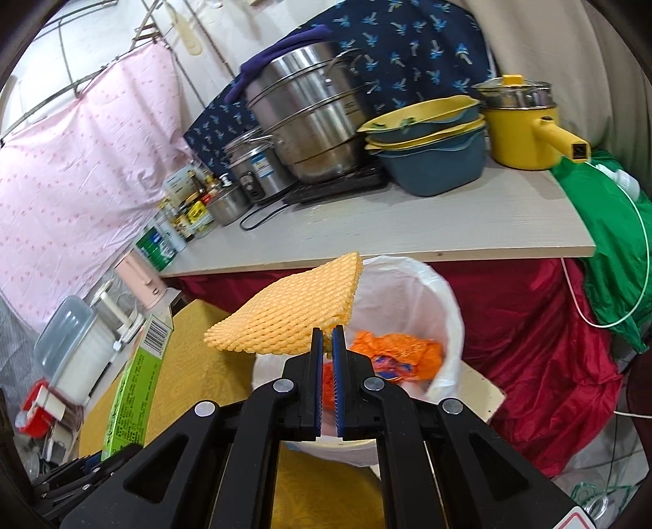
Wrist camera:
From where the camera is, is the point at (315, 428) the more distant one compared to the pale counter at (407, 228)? no
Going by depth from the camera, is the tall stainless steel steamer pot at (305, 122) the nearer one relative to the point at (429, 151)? no
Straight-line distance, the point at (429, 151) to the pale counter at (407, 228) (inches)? about 5.0 in
